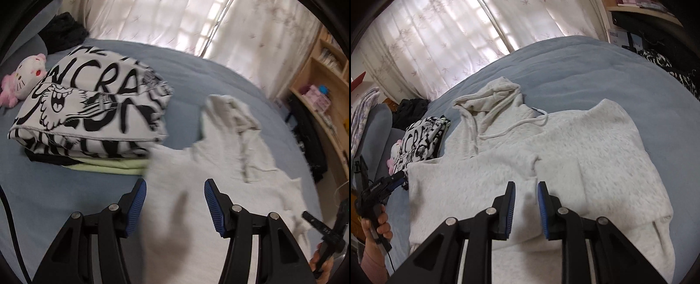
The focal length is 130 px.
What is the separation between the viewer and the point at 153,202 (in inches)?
7.10

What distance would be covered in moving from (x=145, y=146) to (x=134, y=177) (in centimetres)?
6.1

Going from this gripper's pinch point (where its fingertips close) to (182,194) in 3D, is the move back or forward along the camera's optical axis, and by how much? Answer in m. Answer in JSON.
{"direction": "forward", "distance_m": 0.068}

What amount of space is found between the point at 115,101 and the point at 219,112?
0.249 metres

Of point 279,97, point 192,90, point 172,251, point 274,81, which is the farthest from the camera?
point 279,97

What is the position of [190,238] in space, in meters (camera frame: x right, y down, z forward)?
(0.023, 0.128, 0.159)

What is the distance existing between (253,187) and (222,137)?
0.459ft

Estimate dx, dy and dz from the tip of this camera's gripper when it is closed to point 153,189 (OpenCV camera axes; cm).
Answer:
(-3.1, 2.7, 6.1)

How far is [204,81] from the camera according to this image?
55.0 cm

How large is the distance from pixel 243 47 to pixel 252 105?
680 mm

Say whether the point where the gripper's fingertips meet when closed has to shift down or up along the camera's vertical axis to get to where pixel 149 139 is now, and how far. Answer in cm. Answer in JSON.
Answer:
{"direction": "up", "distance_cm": 4.7}

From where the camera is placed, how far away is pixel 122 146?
182mm

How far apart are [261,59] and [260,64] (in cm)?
6.0

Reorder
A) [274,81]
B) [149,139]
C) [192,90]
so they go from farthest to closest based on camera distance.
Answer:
1. [274,81]
2. [192,90]
3. [149,139]

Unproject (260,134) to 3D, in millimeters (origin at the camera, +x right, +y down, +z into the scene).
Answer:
(342, -52, 446)

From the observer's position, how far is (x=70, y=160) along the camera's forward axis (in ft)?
0.592

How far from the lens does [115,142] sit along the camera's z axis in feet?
0.577

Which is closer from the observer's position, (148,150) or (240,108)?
(148,150)

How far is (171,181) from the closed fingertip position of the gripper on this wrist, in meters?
0.079

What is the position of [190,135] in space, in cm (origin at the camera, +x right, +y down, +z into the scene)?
(3.9, -3.0, 30.9)

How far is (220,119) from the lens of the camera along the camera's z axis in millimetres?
328

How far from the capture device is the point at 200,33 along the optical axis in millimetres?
781

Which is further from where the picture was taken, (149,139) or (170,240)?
(149,139)

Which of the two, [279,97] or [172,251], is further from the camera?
[279,97]

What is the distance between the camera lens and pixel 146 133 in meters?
0.196

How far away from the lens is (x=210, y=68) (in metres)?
0.751

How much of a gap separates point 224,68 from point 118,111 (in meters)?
1.001
